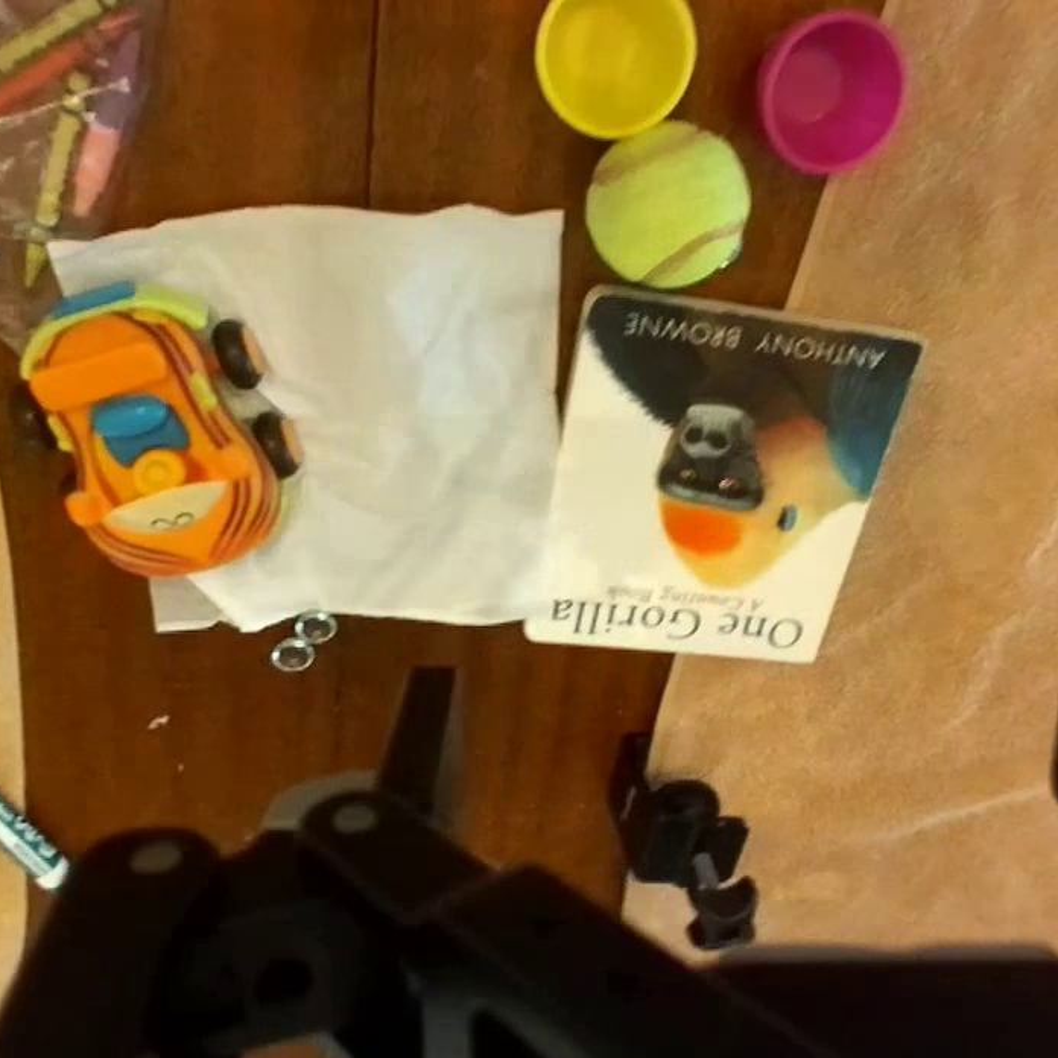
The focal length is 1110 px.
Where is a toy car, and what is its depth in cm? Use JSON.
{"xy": [140, 370], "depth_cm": 42.7}
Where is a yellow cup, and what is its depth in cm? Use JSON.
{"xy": [613, 43], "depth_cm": 42.9}
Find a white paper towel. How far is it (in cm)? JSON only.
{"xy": [397, 306], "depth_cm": 47.4}
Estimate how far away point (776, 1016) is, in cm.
8.3
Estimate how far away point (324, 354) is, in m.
0.48
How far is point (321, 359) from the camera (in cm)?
48.0
